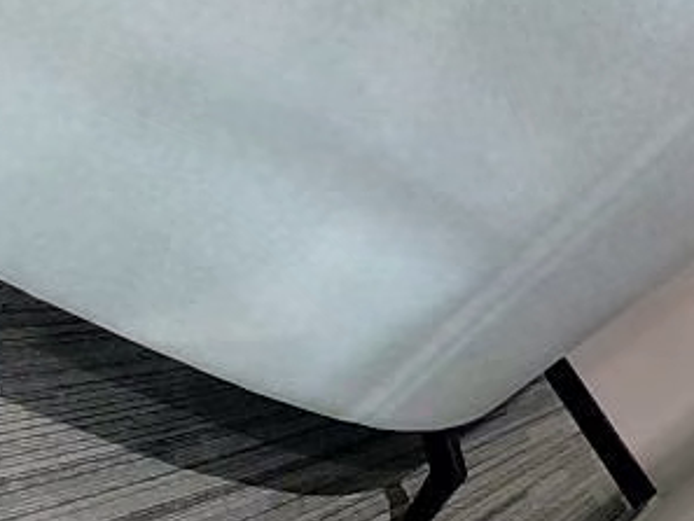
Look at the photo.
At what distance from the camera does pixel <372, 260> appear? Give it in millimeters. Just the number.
505
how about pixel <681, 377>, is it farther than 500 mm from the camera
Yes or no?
yes
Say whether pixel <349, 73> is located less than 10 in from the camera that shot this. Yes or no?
no
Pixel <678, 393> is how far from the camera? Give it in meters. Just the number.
1.007
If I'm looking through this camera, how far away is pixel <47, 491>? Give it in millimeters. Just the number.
597
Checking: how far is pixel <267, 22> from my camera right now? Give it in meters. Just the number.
0.409
